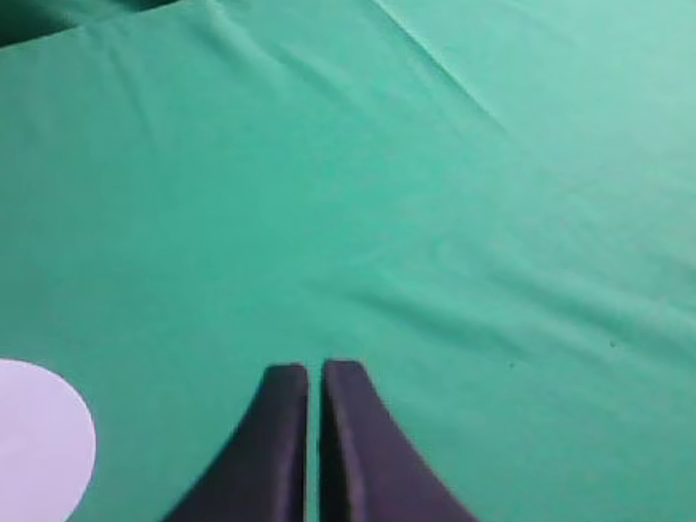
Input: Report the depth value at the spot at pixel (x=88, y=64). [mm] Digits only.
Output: 619
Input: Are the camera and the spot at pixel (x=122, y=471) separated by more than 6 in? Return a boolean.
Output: true
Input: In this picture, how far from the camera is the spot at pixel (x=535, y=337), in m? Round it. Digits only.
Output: 0.42
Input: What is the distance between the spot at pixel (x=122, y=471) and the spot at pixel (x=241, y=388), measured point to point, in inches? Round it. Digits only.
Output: 3
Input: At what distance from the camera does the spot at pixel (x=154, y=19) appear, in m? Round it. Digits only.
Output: 0.67
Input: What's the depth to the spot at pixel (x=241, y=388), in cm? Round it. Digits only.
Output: 40
